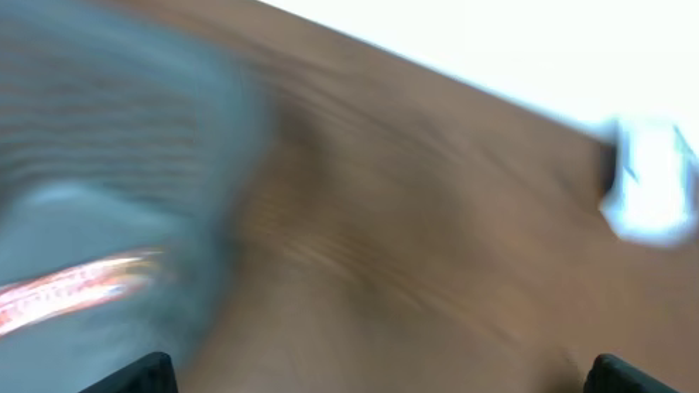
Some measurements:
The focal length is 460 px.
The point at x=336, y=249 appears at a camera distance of 53 cm.
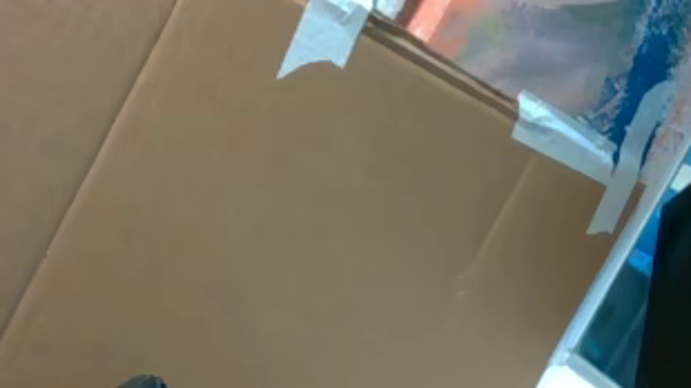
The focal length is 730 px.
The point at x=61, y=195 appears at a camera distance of 49 cm.
